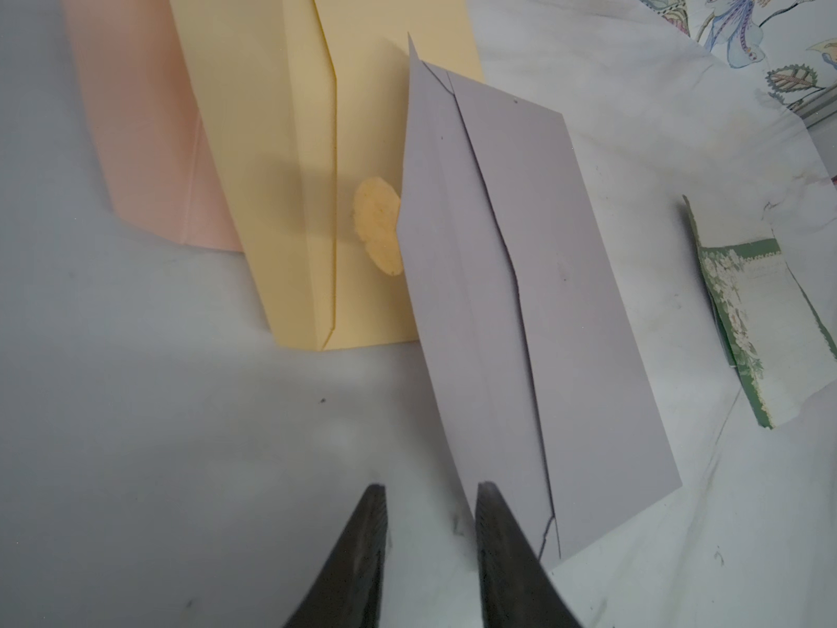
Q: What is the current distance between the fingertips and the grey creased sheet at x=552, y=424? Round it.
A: 7 cm
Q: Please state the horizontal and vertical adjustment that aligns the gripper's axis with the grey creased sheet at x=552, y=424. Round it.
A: right: 5 cm, down: 2 cm
